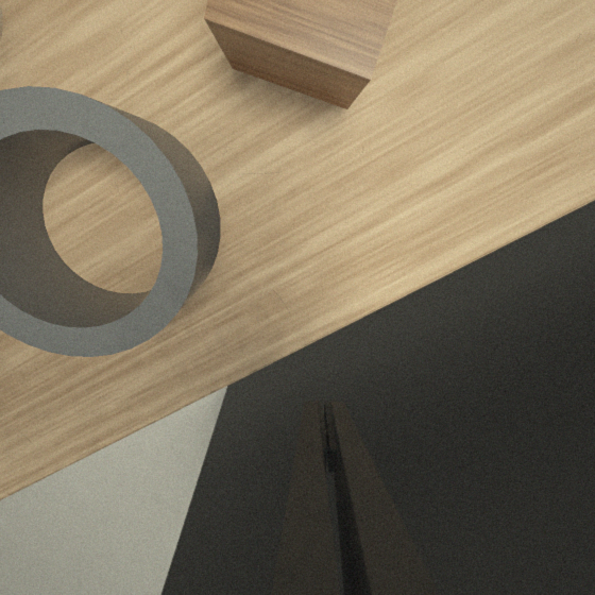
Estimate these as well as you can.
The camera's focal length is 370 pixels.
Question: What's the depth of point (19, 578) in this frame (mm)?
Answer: Approx. 1166mm

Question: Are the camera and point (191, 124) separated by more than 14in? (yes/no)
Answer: No

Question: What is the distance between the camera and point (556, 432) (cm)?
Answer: Approx. 39.1cm

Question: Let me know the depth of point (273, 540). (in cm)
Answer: Approx. 45.6cm

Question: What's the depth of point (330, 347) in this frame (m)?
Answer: Approx. 0.833m

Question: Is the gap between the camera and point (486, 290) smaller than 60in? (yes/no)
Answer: Yes

